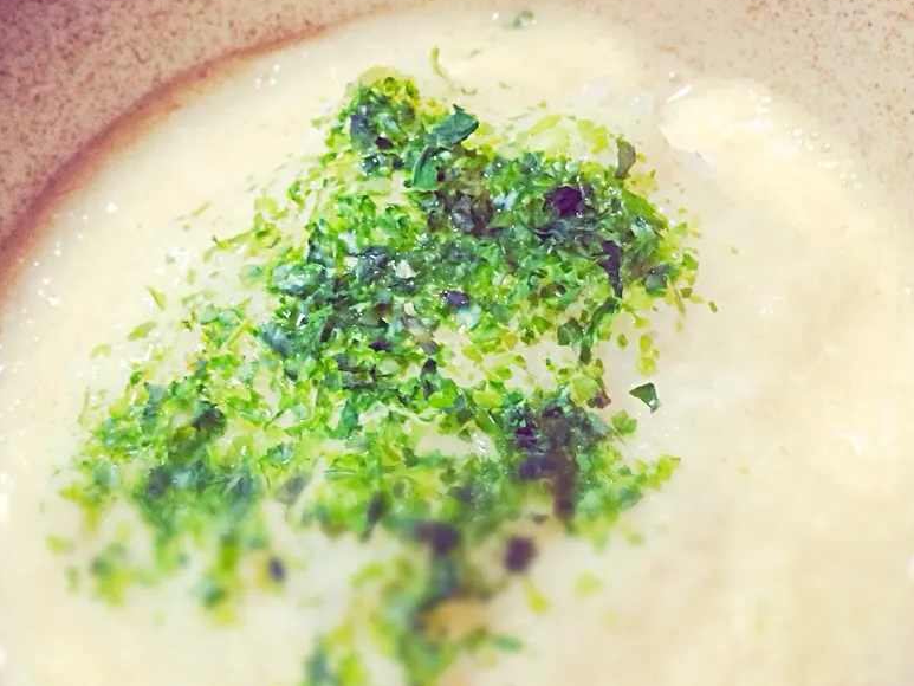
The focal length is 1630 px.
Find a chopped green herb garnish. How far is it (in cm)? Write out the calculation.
Location: (400, 386)
Edges: (122, 599), (630, 149)
Size in pixels = √((630 - 122)² + (599 - 149)²) = 679 px
Actual size ≈ 6.8 cm
Depth = focal length · actual size / size in pixels = 1630 · 6.8 / 679 = 16.3 cm
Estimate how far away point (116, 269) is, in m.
0.181
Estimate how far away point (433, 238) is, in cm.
17.1
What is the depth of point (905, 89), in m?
0.170
